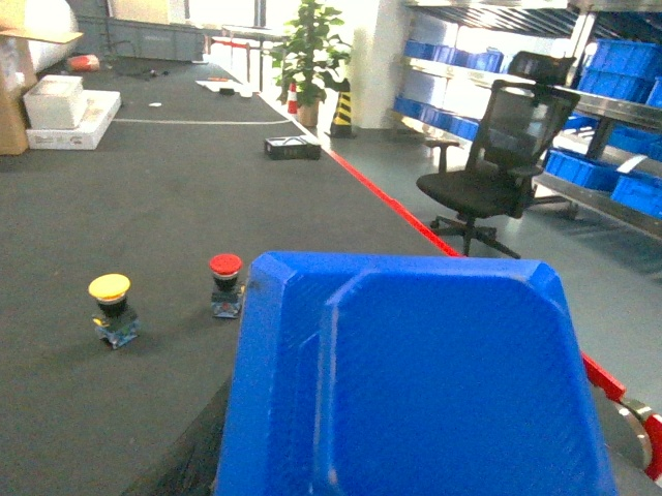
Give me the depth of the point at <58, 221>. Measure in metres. 0.72
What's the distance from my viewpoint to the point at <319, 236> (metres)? 0.78
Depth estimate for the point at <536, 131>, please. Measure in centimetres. 223
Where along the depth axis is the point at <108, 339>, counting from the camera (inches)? 18
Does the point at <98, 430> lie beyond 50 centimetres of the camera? nope
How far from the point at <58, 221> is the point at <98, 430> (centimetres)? 48
